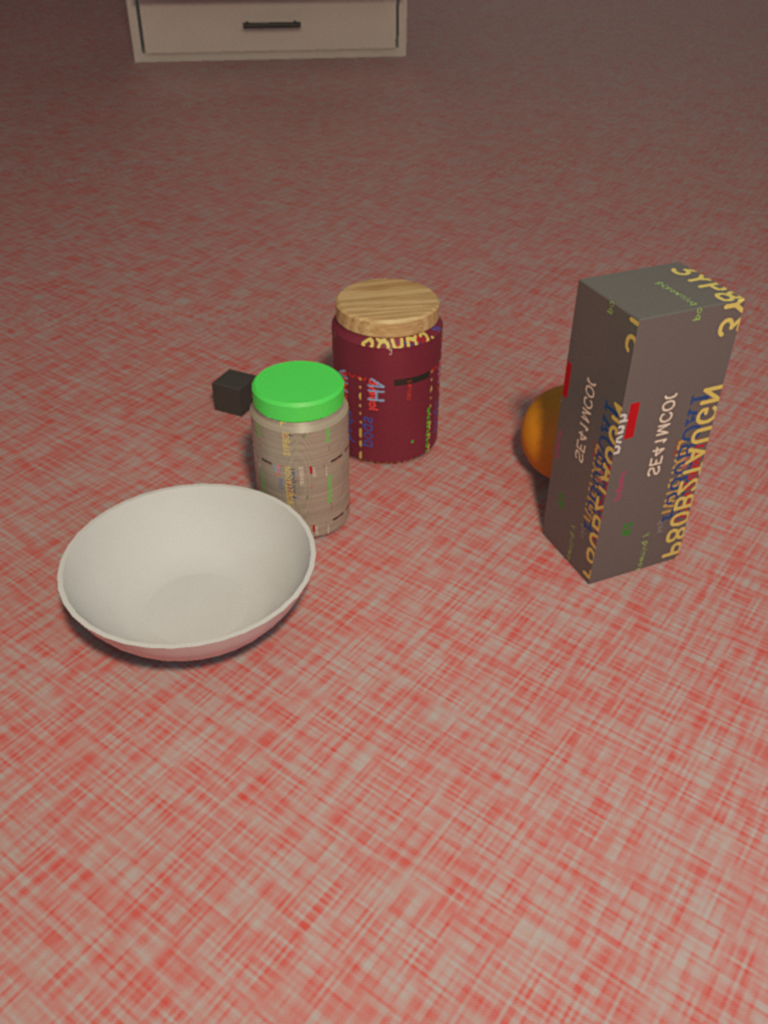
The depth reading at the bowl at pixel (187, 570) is 63 cm.
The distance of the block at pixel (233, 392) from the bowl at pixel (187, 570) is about 21 cm.
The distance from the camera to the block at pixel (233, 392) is 79 cm.
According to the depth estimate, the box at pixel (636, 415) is 55 cm from the camera.
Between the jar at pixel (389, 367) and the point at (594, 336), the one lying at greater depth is the jar at pixel (389, 367).
